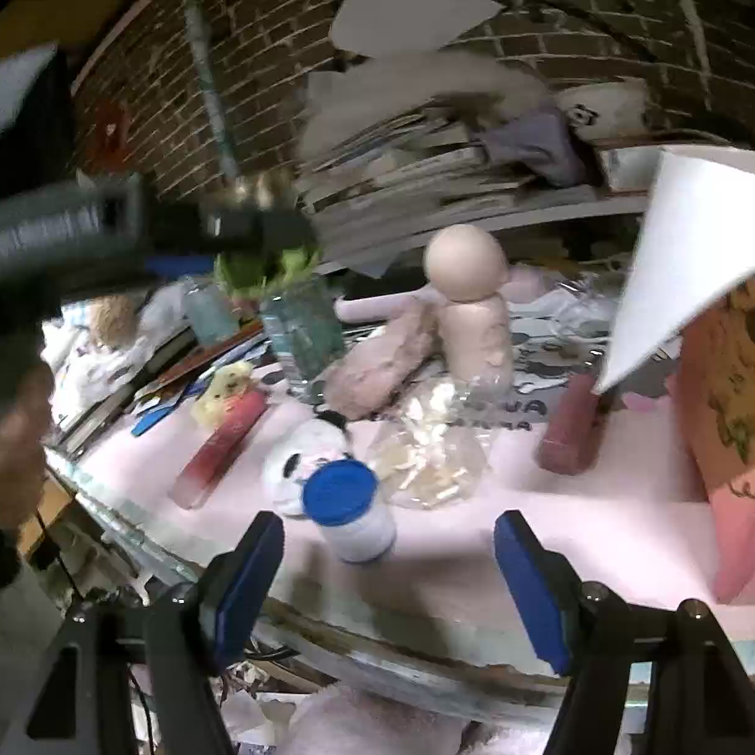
**Question:** What's the depth of the blue cap in this frame?
**Answer:** 13.9 cm

**Question:** How wide do my fingers need to spread to hold the blue cap?
**Answer:** 3.0 cm

